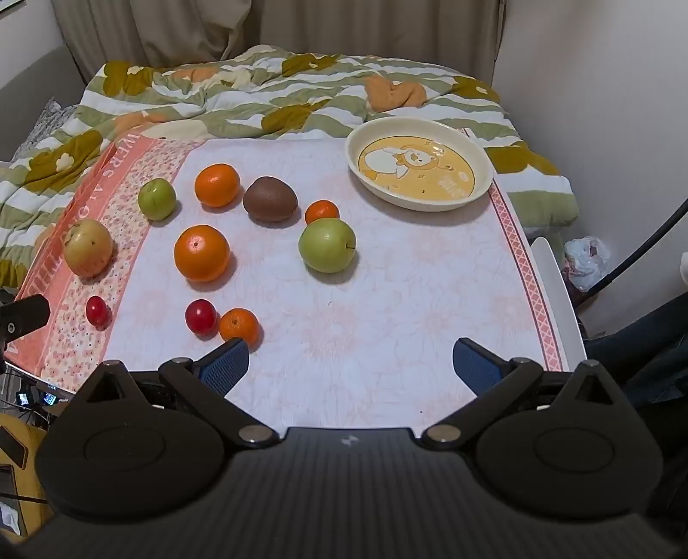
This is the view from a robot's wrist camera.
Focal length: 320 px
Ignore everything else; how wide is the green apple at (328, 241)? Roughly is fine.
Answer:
About 5 centimeters.
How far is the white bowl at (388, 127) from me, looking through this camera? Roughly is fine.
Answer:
About 45 centimeters.
